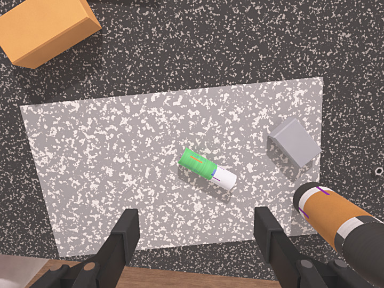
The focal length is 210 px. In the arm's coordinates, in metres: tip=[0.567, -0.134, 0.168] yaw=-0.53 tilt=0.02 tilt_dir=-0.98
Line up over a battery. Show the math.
Battery: pixel (207, 169)
Where the gripper would land: (193, 170)
Gap right in the image ≈ 0.016 m
Gap up in the image ≈ 0.008 m
Image right, in the arm's axes = (cos(yaw), sin(yaw)) = (cos(-0.53), sin(-0.53)) = (0.863, -0.506)
Image up, in the arm's axes = (-sin(yaw), cos(yaw)) = (0.506, 0.863)
Move = gap right × image right + gap up × image up = 0.016 × (0.863, -0.506) + 0.008 × (0.506, 0.863) = (0.018, -0.001) m
Goal = tip + move = (0.567, -0.134) + (0.018, -0.001) = (0.585, -0.135) m
Length of the move = √(0.018² + (-0.001)²) = 0.018 m
Already lined up (within 0.02 m)? 0.018 < 0.02, so yes
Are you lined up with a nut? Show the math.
Nut: pixel (379, 170)
Where the gripper would land: (193, 170)
Gap right in the image ≈ 0.234 m
Gap up in the image ≈ -0.006 m
Image right, in the arm's axes = (cos(yaw), sin(yaw)) = (cos(-0.53), sin(-0.53)) = (0.863, -0.506)
Image up, in the arm's axes = (-sin(yaw), cos(yaw)) = (0.506, 0.863)
Move = gap right × image right + gap up × image up = 0.234 × (0.863, -0.506) + (-0.006) × (0.506, 0.863) = (0.199, -0.124) m
Goal = tip + move = (0.567, -0.134) + (0.199, -0.124) = (0.766, -0.258) m
Length of the move = √(0.199² + (-0.124)²) = 0.234 m
Lined up (within 0.02 m)? 0.234 ≥ 0.02, so no
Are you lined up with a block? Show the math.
Block: pixel (295, 142)
Where the gripper would land: (193, 170)
Gap right in the image ≈ 0.115 m
Gap up in the image ≈ 0.036 m
Image right, in the arm's axes = (cos(yaw), sin(yaw)) = (cos(-0.53), sin(-0.53)) = (0.863, -0.506)
Image up, in the arm's axes = (-sin(yaw), cos(yaw)) = (0.506, 0.863)
Move = gap right × image right + gap up × image up = 0.115 × (0.863, -0.506) + 0.036 × (0.506, 0.863) = (0.117, -0.027) m
Goal = tip + move = (0.567, -0.134) + (0.117, -0.027) = (0.684, -0.161) m
Length of the move = √(0.117² + (-0.027)²) = 0.120 m
Lined up (within 0.02 m)? 0.120 ≥ 0.02, so no
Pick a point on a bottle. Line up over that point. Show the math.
Bottle: pixel (344, 229)
Where the gripper would land: (193, 170)
Gap right in the image ≈ 0.133 m
Gap up in the image ≈ -0.029 m
Image right, in the arm's axes = (cos(yaw), sin(yaw)) = (cos(-0.53), sin(-0.53)) = (0.863, -0.506)
Image up, in the arm's axes = (-sin(yaw), cos(yaw)) = (0.506, 0.863)
Move = gap right × image right + gap up × image up = 0.133 × (0.863, -0.506) + (-0.029) × (0.506, 0.863) = (0.100, -0.092) m
Goal = tip + move = (0.567, -0.134) + (0.100, -0.092) = (0.667, -0.226) m
Length of the move = √(0.100² + (-0.092)²) = 0.136 m
Already lined up (within 0.02 m)? 0.136 ≥ 0.02, so no
